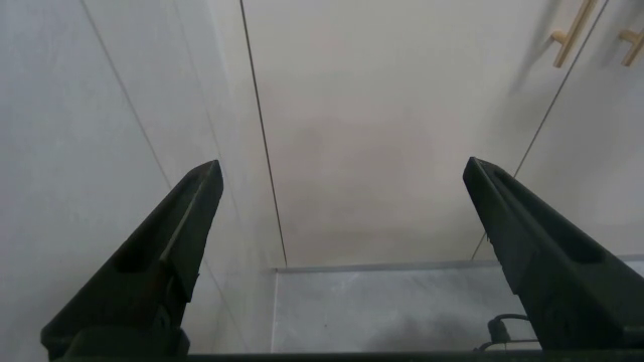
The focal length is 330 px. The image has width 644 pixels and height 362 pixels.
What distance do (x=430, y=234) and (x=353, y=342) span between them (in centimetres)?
28.3

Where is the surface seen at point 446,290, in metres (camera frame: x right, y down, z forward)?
(0.297, 0.249, 0.783)

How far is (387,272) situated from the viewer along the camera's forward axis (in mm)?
808

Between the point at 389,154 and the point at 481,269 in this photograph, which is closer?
the point at 389,154

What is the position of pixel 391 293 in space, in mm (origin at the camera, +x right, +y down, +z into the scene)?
(165, 253, 773)

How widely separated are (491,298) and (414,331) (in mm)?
215

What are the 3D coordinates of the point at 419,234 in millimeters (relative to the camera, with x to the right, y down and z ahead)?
(200, 100, 677)

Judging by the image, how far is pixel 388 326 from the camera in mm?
725

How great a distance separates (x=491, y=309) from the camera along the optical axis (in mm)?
757

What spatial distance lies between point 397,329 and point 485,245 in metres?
0.268

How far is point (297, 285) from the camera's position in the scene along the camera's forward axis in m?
0.779

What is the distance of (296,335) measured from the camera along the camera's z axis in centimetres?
70.6

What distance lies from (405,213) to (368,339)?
0.293 m

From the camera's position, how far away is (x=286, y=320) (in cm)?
72.5

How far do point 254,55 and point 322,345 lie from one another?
58.7 centimetres

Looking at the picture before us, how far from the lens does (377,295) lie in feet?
2.521

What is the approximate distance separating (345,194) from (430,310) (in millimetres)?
372

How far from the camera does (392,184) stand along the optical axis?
1.913 ft

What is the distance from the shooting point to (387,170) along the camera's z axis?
0.559m
